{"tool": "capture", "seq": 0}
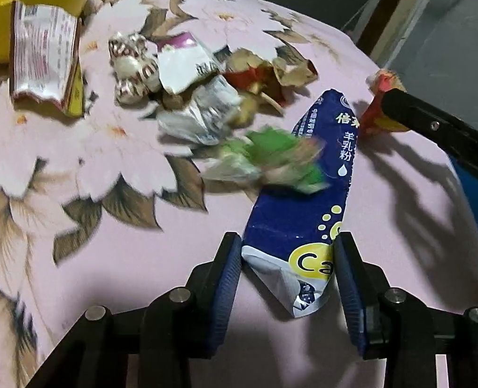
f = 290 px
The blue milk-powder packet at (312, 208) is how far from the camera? approx. 123 millimetres
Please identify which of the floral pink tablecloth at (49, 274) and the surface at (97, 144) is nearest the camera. the floral pink tablecloth at (49, 274)
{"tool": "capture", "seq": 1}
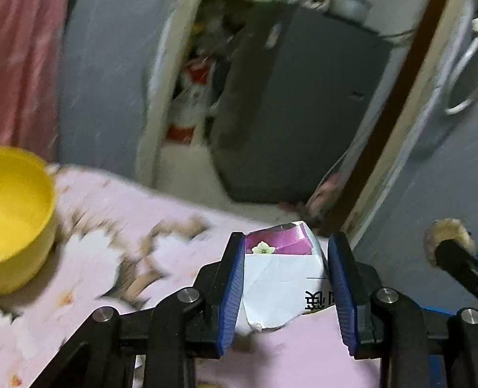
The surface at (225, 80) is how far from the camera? approx. 1478 millimetres
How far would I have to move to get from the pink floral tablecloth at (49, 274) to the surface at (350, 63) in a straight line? approx. 1126 millimetres
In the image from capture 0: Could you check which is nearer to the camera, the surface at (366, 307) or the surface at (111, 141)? the surface at (366, 307)
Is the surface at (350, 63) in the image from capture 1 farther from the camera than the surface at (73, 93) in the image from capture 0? yes
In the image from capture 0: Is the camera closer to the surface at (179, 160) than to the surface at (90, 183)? no
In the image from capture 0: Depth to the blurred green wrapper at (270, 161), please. approx. 128 millimetres
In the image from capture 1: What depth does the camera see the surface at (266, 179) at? approx. 1228 millimetres
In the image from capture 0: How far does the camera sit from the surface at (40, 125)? approx. 144 millimetres
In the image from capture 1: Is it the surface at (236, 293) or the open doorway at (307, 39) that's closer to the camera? the surface at (236, 293)
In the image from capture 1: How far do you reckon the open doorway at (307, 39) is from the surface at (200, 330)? approx. 1017 millimetres
